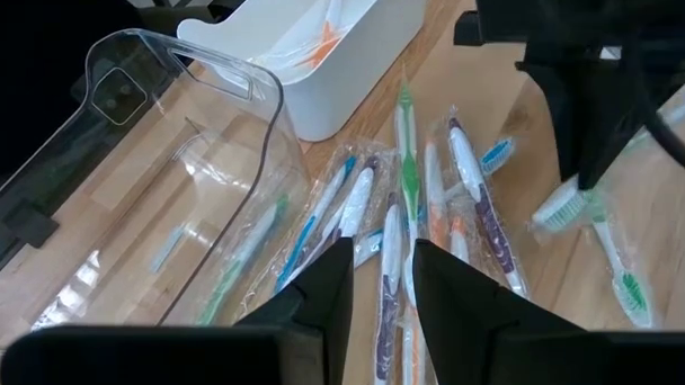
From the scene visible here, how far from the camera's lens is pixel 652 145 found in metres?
0.250

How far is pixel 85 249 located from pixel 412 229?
0.273 m

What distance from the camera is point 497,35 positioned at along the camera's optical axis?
16.3 cm

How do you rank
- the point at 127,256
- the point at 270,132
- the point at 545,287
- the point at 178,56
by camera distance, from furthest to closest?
the point at 127,256 → the point at 178,56 → the point at 545,287 → the point at 270,132

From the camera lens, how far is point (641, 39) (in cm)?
15.5

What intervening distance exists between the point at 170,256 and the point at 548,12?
0.950 feet

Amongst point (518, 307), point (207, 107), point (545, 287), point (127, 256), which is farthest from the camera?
point (207, 107)

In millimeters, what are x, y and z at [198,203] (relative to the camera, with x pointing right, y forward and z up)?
(-120, 308, -9)

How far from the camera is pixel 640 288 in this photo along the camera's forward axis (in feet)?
0.699

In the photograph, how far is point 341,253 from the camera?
9.2 cm

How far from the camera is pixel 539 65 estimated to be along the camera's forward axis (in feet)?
0.635

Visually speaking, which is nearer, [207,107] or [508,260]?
[508,260]

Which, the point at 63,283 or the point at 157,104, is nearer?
the point at 63,283

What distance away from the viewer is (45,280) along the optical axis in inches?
11.97

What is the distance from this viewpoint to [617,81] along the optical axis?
0.170 meters

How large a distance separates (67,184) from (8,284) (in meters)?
0.094

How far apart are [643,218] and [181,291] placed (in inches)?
12.68

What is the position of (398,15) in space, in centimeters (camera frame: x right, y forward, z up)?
(4.5, 29.5, 14.4)

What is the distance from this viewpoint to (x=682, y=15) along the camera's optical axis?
0.149m

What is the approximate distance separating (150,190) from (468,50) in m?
0.310

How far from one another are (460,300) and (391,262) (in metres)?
0.169

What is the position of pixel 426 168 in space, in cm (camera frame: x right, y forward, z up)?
(6.1, 26.6, 1.8)

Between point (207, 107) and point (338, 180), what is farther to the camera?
point (207, 107)
